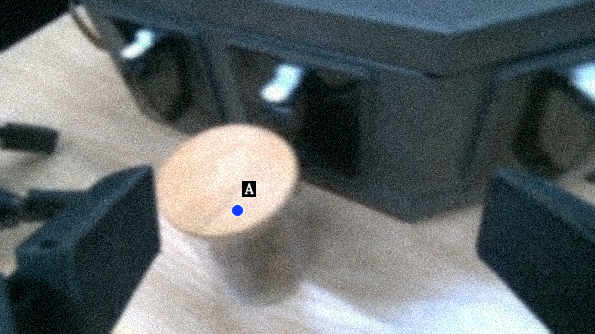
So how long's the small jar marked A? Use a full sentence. The object referred to as the small jar marked A is roughly 9.8cm long.
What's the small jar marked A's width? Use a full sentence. From the image, the width of the small jar marked A is estimated at 6.0cm.
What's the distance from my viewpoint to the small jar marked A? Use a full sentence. From the viewpoint of this photo, the small jar marked A is 16.5cm away.
